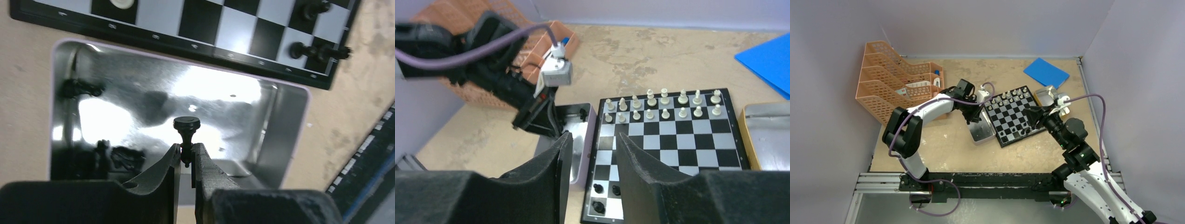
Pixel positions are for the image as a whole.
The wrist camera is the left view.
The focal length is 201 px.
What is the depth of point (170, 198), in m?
0.087
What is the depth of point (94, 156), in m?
0.175
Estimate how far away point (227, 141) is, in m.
0.215
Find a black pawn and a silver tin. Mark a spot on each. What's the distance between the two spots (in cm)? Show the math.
Black pawn: pixel (187, 124), depth ~ 13.5 cm
Silver tin: pixel (289, 135), depth ~ 19.1 cm
Difference in the image plane ~ 9.5 cm
Depth difference = 19.1 - 13.5 = 5.6 cm
Straight-line distance = sqrt(difference in the image plane**2 + depth difference**2) = sqrt(9.5**2 + 5.6**2) = 11.0 cm
